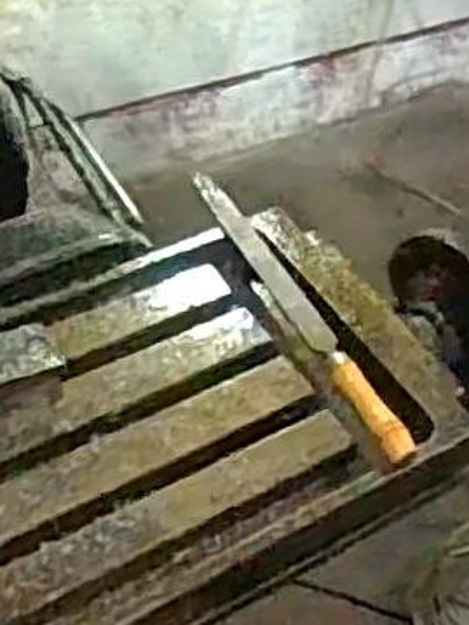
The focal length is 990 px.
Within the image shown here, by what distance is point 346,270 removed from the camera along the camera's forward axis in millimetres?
694

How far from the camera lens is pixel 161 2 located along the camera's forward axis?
1.83 m

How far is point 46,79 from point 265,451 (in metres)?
1.36

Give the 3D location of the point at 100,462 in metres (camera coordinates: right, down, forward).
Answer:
(-0.076, 0.086, 0.570)

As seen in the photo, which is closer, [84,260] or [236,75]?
[84,260]

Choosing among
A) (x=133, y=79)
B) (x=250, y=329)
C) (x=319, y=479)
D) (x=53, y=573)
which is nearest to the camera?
(x=53, y=573)

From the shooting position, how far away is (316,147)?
6.926ft

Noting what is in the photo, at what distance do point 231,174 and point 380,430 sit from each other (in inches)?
62.48

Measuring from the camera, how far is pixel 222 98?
201.2 cm

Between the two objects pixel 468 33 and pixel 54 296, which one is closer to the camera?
pixel 54 296

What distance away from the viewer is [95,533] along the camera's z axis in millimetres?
542

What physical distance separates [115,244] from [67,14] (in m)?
1.17

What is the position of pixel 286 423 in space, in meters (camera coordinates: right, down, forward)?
(0.032, 0.069, 0.607)

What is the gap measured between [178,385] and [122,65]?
1.36 m

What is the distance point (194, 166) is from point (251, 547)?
1568 mm

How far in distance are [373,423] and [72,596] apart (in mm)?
196

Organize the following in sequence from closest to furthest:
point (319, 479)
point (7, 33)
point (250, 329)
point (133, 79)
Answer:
point (319, 479), point (250, 329), point (7, 33), point (133, 79)

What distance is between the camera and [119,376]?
602 mm

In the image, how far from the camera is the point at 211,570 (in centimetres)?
54.1

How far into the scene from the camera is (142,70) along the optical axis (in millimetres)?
1867

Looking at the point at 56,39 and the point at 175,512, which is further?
the point at 56,39

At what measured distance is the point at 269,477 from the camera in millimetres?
565

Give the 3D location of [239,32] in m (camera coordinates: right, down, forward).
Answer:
(0.011, -0.546, 1.931)
